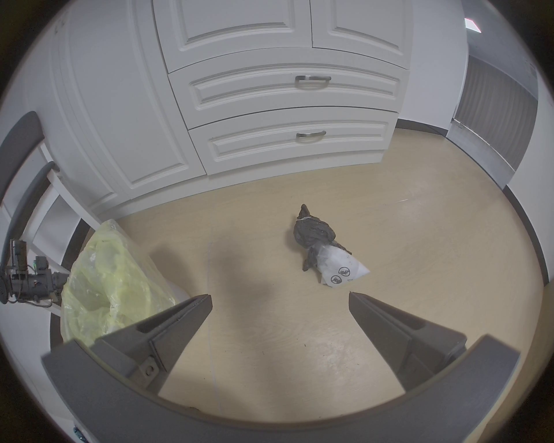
the surface at column 210, row 244 distance from lens:
0.436 m
the surface at column 383, row 199 distance from viewpoint:
0.484 m
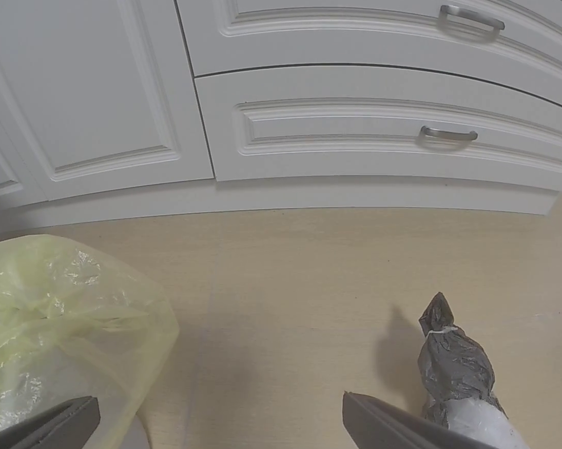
the surface at column 294, row 259 distance from lens:
0.439 m
the surface at column 354, row 346 distance from viewpoint:
0.326 m
